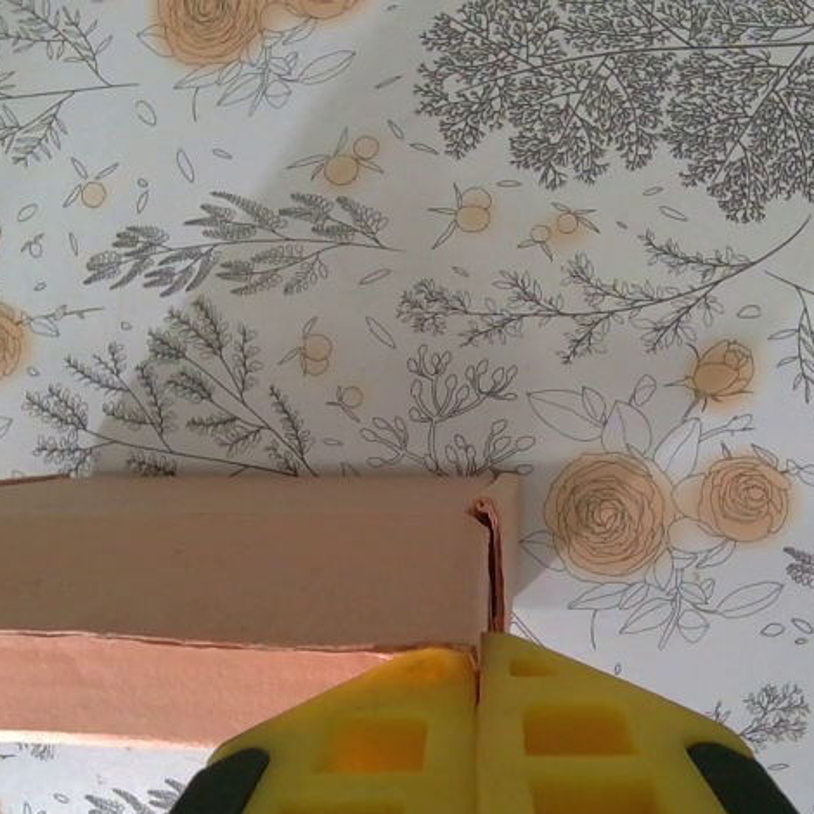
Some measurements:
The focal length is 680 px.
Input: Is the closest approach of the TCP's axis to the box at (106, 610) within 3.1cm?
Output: nope
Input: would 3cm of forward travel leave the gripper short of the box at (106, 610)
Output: nope
